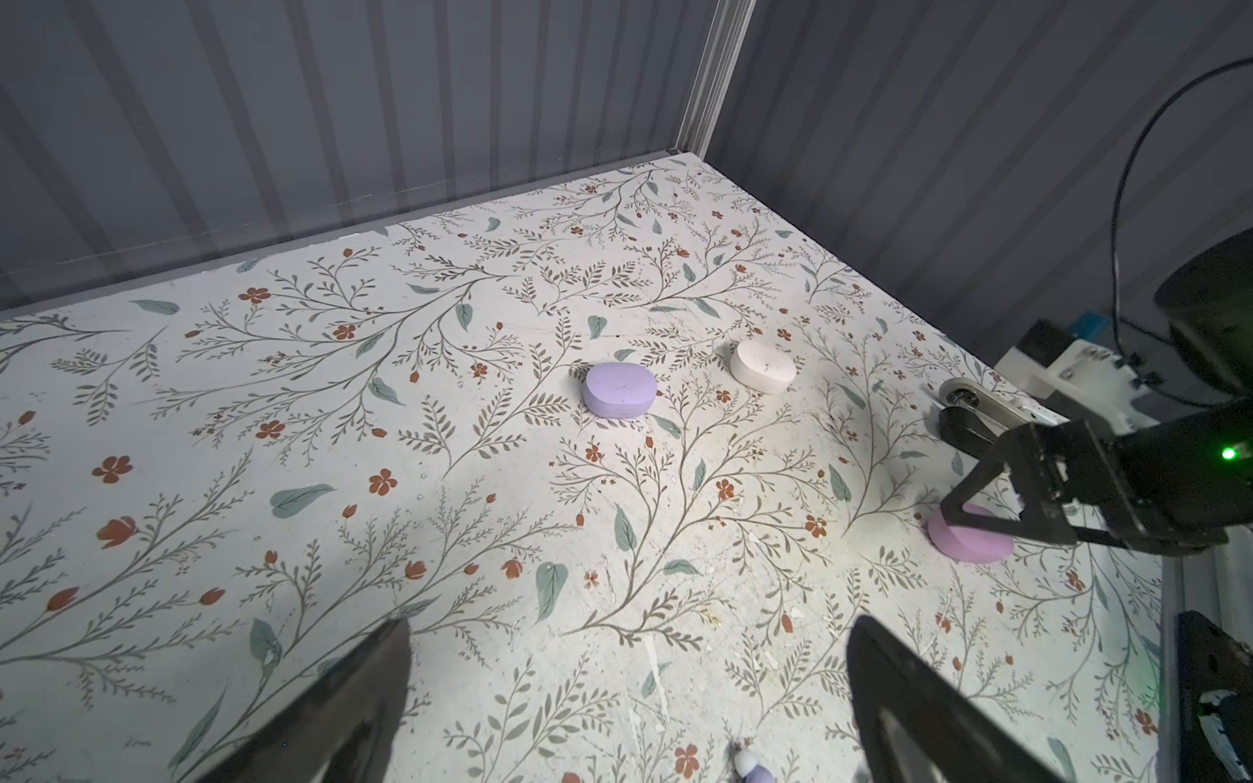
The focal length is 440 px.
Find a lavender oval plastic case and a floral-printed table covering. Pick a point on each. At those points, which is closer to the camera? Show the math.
Lavender oval plastic case: at (620, 387), depth ≈ 34.9 cm
Floral-printed table covering: at (307, 447), depth ≈ 29.0 cm
Depths: 29.0 < 34.9
Closer: floral-printed table covering
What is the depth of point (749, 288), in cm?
51.9
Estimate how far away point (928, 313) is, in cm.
61.2
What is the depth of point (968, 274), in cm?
56.0
